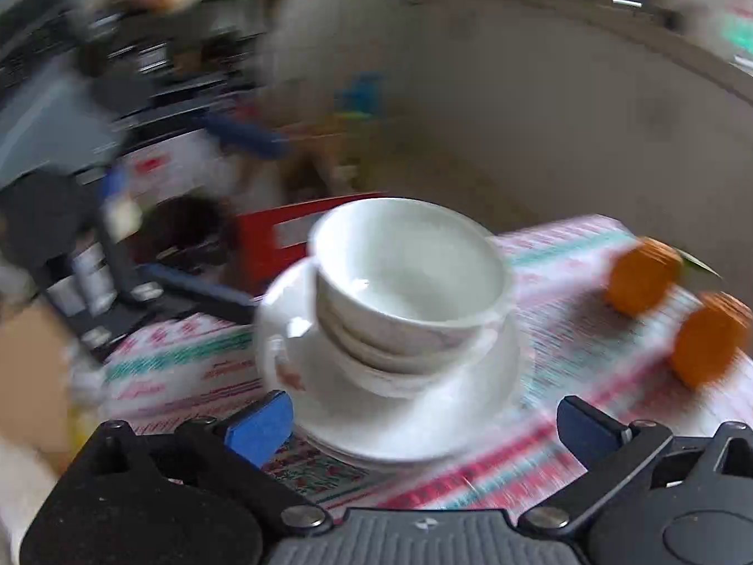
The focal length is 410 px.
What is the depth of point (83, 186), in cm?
11.7
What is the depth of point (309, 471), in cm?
23.6
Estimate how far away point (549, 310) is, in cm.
37.5
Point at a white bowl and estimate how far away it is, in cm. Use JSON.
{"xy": [411, 277], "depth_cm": 25.3}
